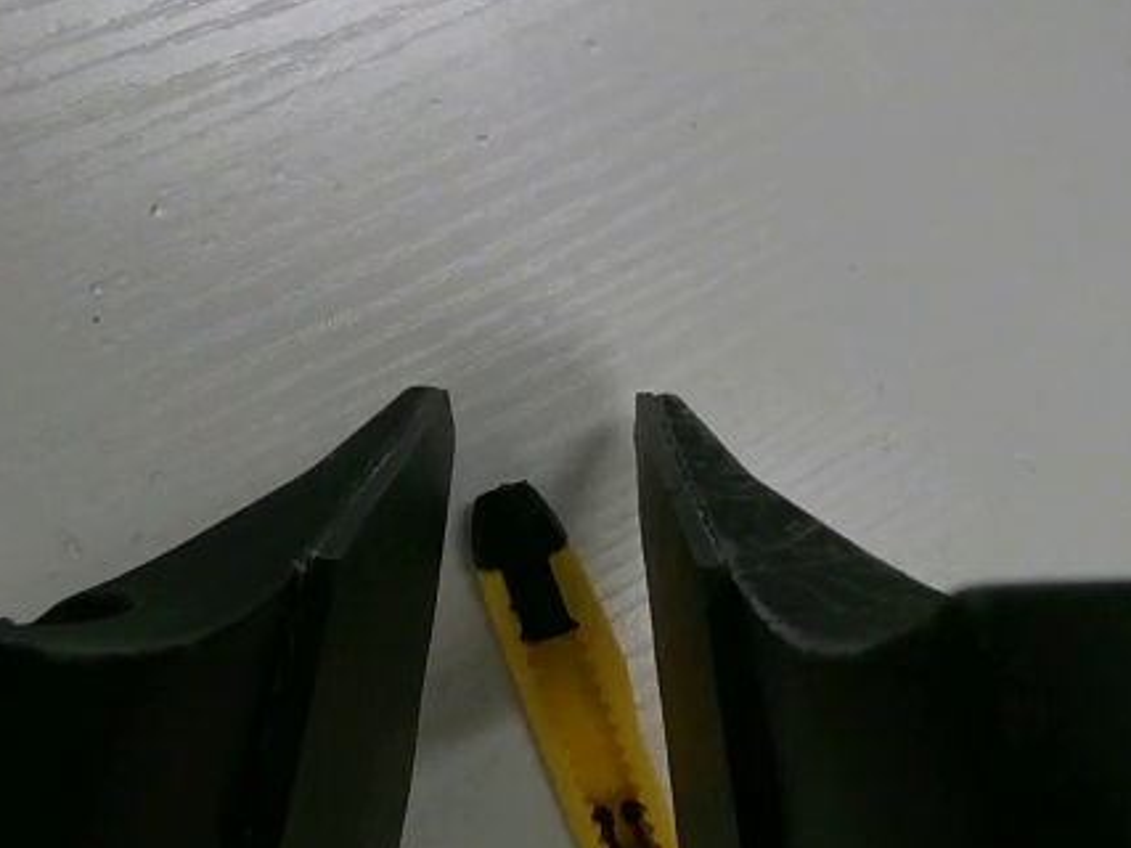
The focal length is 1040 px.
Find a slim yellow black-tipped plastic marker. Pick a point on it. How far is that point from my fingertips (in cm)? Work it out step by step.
Where the fingertips would meet: at (536, 411), depth ~ 14.9 cm
Slim yellow black-tipped plastic marker: at (536, 589), depth ~ 15.1 cm
Ahead = object depth - fingertip depth = 15.1 - 14.9 = 0.2 cm
Right of the fingertips ~ 0.0 cm
Down from the fingertips ~ 2.6 cm
Distance = sqrt(ahead**2 + right**2 + down**2) = sqrt(0.2**2 + 0.0**2 + 2.6**2) = 2.6 cm
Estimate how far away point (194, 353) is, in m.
0.141
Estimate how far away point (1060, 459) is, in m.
0.179
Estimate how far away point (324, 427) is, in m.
0.145
